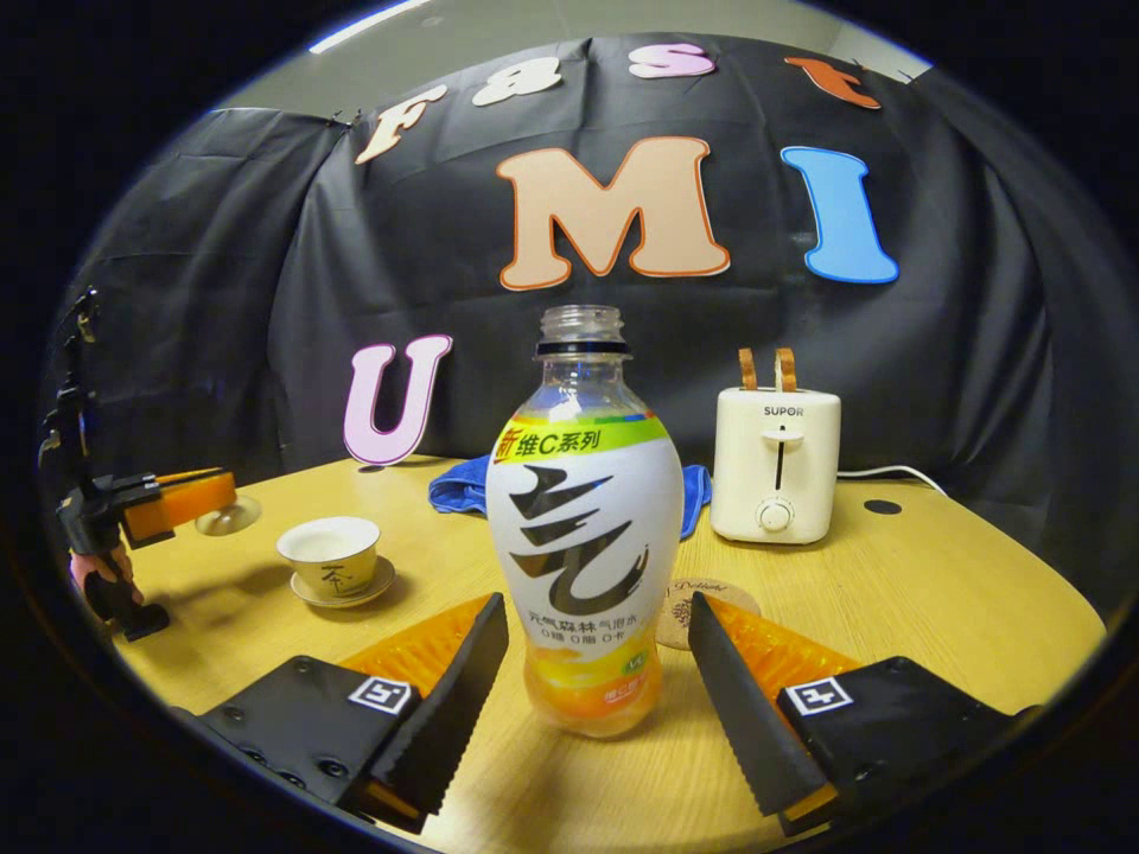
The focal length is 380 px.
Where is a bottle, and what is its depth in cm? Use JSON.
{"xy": [583, 476], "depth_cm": 10.2}
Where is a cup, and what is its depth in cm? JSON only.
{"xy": [324, 547], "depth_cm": 26.0}
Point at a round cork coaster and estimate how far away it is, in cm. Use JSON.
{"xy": [672, 632], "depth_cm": 23.7}
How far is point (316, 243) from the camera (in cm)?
75.2
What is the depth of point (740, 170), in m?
0.55
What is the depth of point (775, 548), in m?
0.36
